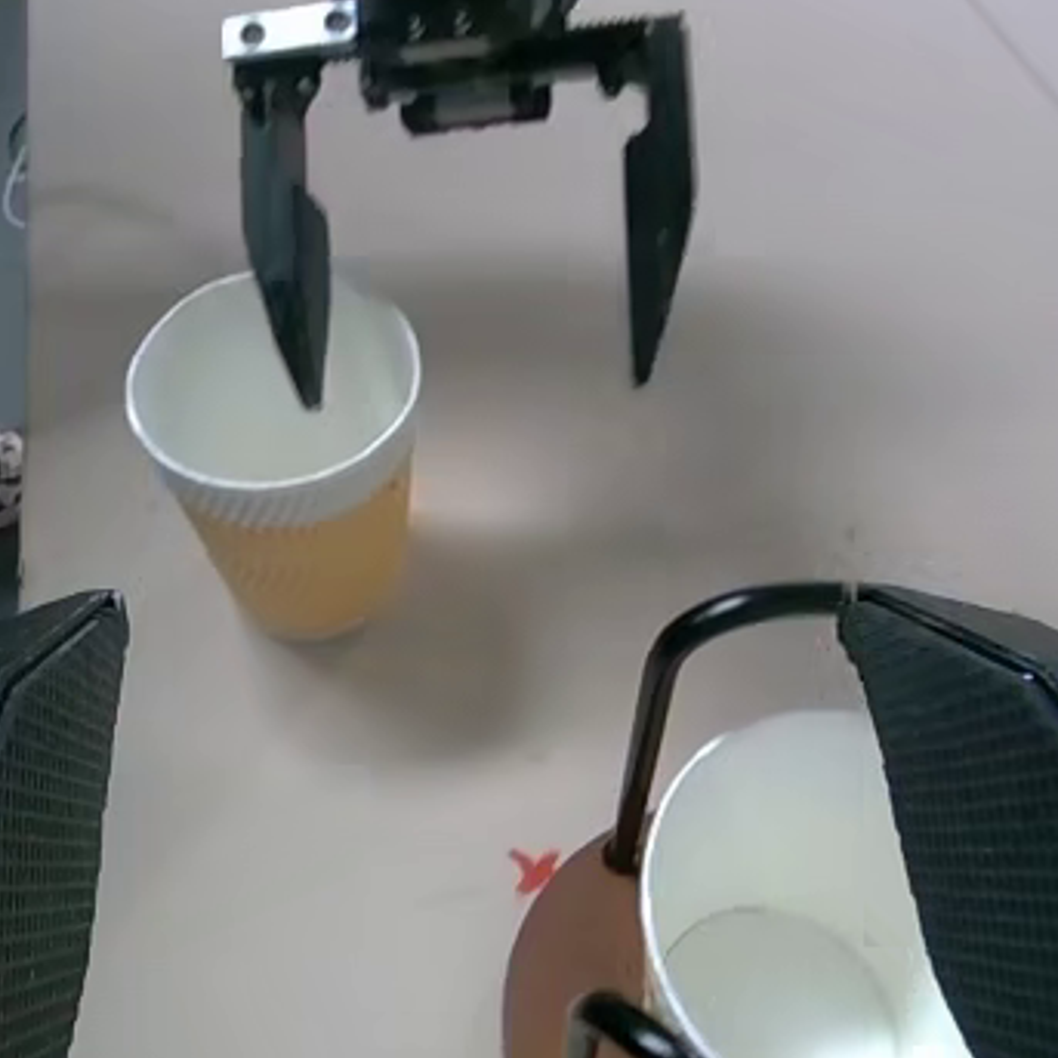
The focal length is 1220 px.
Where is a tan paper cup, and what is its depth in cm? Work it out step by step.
Position in the image: (291, 495)
Edge pixels: (145, 449), (412, 468)
Span in the image = sqrt((412 - 145)^2 + (468 - 449)^2) = 268 px
Actual span: about 6.5 cm
Distance from the camera = focal length * actual span / span in the image = 1220 * 6.5 / 268 = 29.6 cm
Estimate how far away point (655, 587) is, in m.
0.35
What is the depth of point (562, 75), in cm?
27.4
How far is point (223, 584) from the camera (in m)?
0.36
